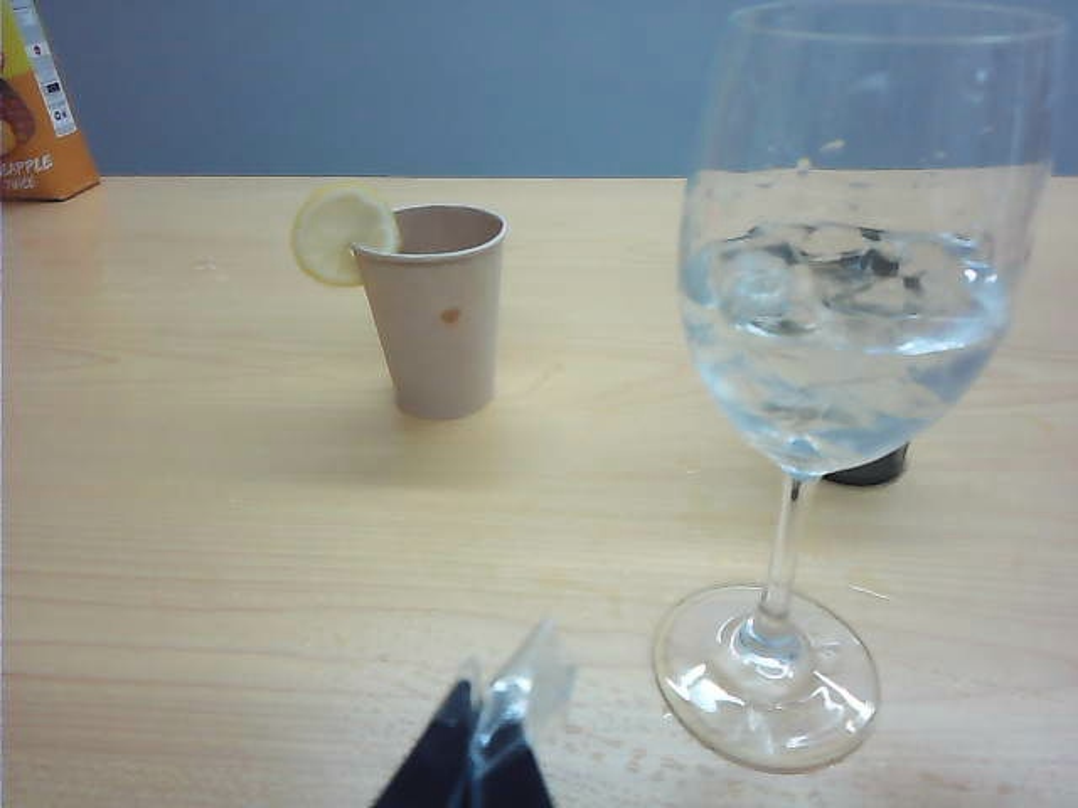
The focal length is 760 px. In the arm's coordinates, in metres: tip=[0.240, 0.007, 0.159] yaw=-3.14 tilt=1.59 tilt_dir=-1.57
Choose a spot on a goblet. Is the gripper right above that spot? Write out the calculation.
Goblet: at (843, 303)
Where the gripper would land: below the image
Gap right in the image ≈ 0.070 m
Gap up in the image ≈ 0.088 m
Image right, in the arm's axes = (cos(yaw), sin(yaw)) = (cos(-3.14), sin(-3.14)) = (-1.000, -0.002)
Image up, in the arm's axes = (-sin(yaw), cos(yaw)) = (0.002, -1.000)
Move = gap right × image right + gap up × image up = 0.070 × (-1.000, -0.002) + 0.088 × (0.002, -1.000) = (-0.070, -0.088) m
Target = tip + move = (0.240, 0.007) + (-0.070, -0.088) = (0.170, -0.081) m
Length of the move = √((-0.070)² + (-0.088)²) = 0.112 m
Lined up (within 0.02 m)? 0.112 ≥ 0.02, so no
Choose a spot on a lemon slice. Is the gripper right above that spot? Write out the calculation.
Lemon slice: at (337, 238)
Where the gripper would land: below the image
Gap right in the image ≈ -0.095 m
Gap up in the image ≈ 0.279 m
Image right, in the arm's axes = (cos(yaw), sin(yaw)) = (cos(-3.14), sin(-3.14)) = (-1.000, -0.002)
Image up, in the arm's axes = (-sin(yaw), cos(yaw)) = (0.002, -1.000)
Move = gap right × image right + gap up × image up = -0.095 × (-1.000, -0.002) + 0.279 × (0.002, -1.000) = (0.096, -0.279) m
Target = tip + move = (0.240, 0.007) + (0.096, -0.279) = (0.336, -0.272) m
Length of the move = √(0.096² + (-0.279)²) = 0.295 m
Lined up (within 0.02 m)? 0.295 ≥ 0.02, so no
